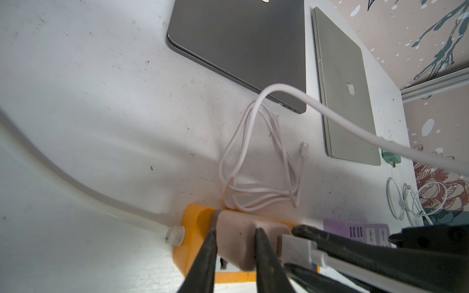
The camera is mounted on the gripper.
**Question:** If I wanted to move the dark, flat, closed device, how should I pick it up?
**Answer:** Lift it gently with both hands, keeping it level and clear of the cables.

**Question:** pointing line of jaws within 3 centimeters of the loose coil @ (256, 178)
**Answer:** Nope

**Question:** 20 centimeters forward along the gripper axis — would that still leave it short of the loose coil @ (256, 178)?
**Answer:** Nope

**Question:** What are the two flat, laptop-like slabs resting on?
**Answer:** a white tabletop

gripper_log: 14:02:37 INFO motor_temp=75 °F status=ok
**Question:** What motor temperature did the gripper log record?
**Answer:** The log recorded a motor temperature of 75 °F.

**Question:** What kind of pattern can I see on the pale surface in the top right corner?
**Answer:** a plant-like print

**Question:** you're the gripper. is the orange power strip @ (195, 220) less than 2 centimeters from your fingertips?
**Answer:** Nope

